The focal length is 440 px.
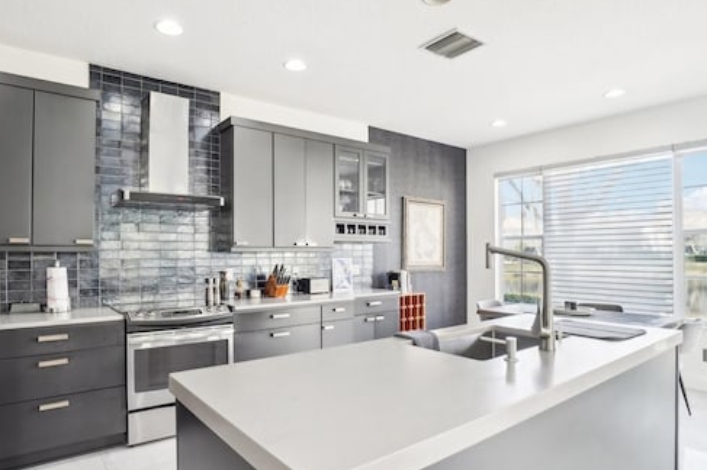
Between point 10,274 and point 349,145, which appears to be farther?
point 349,145

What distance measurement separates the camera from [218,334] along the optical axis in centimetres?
314

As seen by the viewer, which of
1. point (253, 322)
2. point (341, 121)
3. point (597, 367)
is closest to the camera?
point (597, 367)

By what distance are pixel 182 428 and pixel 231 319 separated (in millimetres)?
1987

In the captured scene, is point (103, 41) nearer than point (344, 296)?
Yes

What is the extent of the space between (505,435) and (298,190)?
3140mm

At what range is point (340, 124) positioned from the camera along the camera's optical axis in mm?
4767

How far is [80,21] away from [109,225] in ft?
4.48

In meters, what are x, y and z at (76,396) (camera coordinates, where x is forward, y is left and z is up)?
(2.63, 1.73, -1.01)

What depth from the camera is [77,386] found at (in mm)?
2636

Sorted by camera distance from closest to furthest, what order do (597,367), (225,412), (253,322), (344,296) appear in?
(225,412), (597,367), (253,322), (344,296)

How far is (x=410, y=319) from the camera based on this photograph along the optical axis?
4.73 meters

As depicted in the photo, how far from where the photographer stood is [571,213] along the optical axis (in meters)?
5.17

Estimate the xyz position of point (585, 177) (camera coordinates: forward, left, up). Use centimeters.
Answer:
(506, -256, 62)

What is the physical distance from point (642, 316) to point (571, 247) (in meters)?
2.28

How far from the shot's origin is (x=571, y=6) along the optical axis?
8.85 ft

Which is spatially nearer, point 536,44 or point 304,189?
point 536,44

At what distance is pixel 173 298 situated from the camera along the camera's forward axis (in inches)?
139

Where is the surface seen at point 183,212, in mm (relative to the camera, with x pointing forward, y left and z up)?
(3672, 1429, 182)

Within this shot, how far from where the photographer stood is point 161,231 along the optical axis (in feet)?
11.6

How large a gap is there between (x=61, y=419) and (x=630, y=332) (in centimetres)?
315

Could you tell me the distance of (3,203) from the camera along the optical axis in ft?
8.80

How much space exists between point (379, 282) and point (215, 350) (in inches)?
91.6
